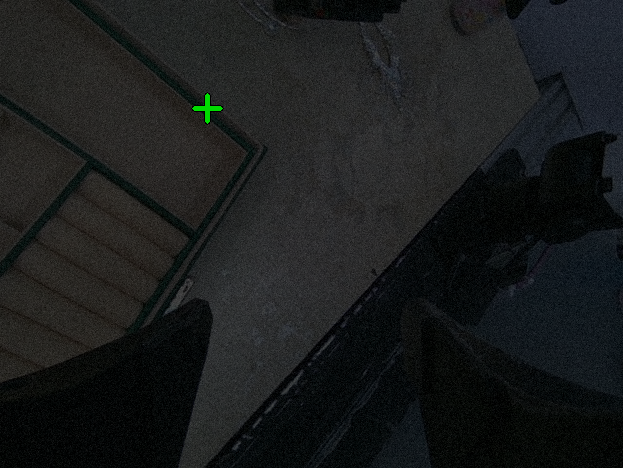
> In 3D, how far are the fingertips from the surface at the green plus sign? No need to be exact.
16 centimetres
